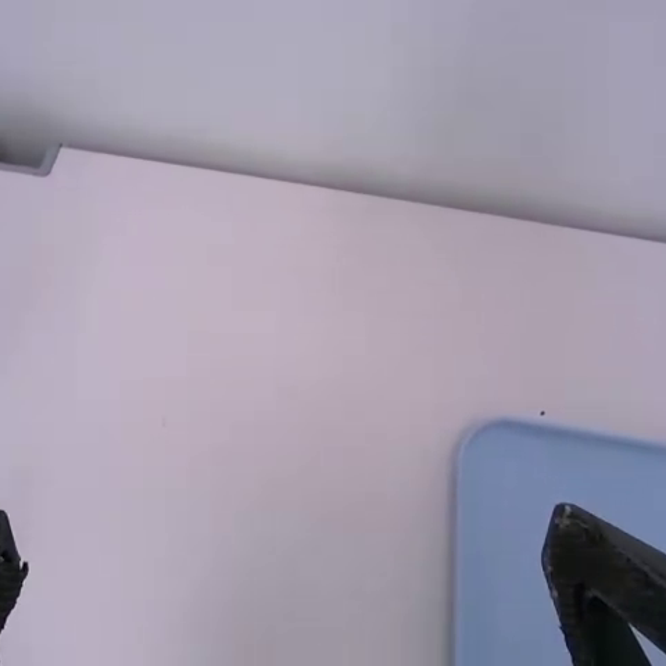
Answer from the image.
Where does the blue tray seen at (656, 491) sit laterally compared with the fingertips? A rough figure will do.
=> right 24 centimeters
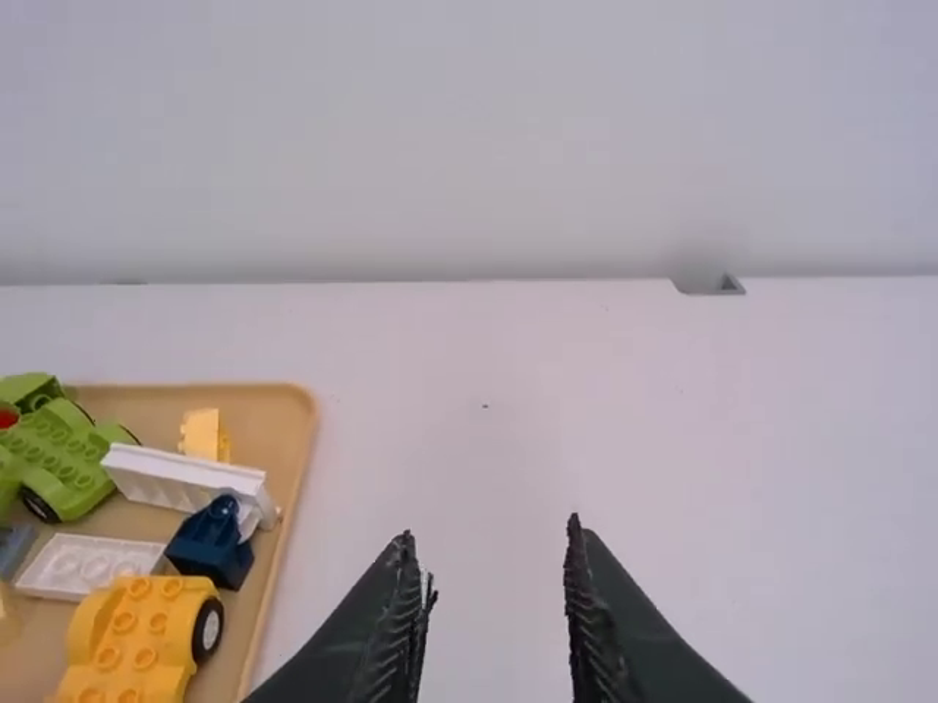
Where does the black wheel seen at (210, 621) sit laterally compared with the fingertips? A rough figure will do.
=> left 13 centimeters
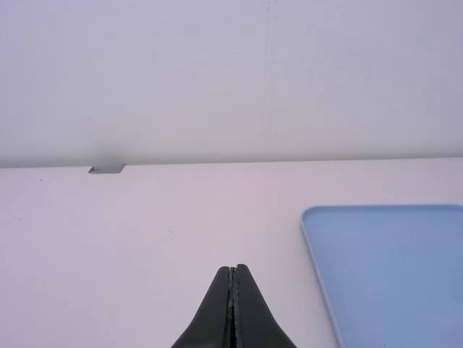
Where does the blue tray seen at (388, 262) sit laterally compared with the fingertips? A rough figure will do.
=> right 19 centimeters
